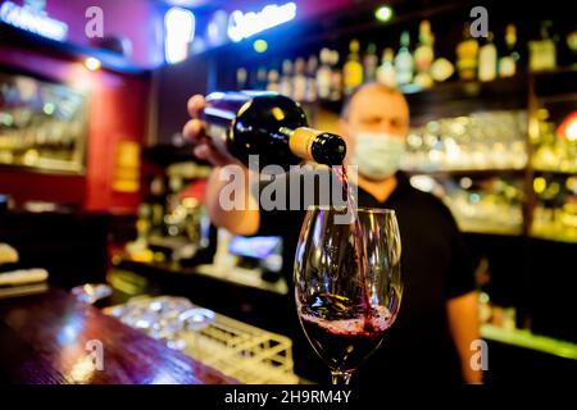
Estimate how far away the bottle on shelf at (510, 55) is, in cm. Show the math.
Edge pixels: (513, 23), (502, 77)
Physical size ≈ 28.5 cm
Apparent size = √((513 - 502)² + (77 - 23)²) = 55 px
Focal length ≈ 400 px
Depth = focal length × physical size / apparent size = 400 × 28.5 / 55 = 207.3 cm
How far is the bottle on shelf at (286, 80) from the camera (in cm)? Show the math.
Edge pixels: (286, 59), (286, 95)
Physical size ≈ 26.4 cm
Apparent size = 95 - 59 = 36 px
Depth = focal length × physical size / apparent size = 400 × 26.4 / 36 = 293.3 cm
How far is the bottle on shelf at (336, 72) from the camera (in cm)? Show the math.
Edge pixels: (337, 51), (336, 100)
Physical size ≈ 31.7 cm
Apparent size = √((337 - 336)² + (100 - 51)²) = 49 px
Depth = focal length × physical size / apparent size = 400 × 31.7 / 49 = 258.8 cm
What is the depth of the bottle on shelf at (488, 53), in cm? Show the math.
Edge pixels: (489, 32), (489, 81)
Physical size ≈ 25.4 cm
Apparent size = 81 - 32 = 49 px
Depth = focal length × physical size / apparent size = 400 × 25.4 / 49 = 207.3 cm
